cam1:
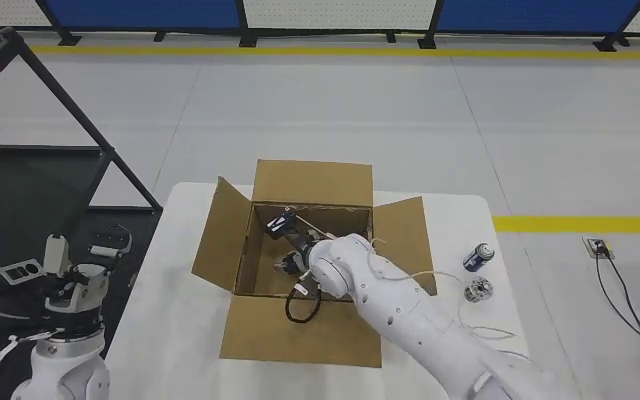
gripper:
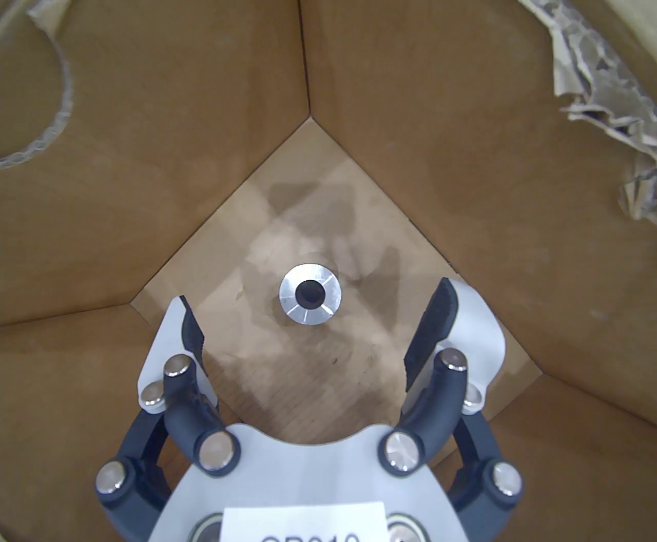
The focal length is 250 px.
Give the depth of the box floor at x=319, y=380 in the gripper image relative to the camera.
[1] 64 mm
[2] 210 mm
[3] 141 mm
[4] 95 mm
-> [2] 210 mm
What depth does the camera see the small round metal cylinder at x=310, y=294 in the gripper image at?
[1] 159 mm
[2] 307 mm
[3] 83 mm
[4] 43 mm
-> [1] 159 mm
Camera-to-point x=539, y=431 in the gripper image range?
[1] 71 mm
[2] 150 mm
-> [2] 150 mm
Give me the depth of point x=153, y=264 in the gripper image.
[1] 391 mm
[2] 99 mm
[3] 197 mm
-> [3] 197 mm
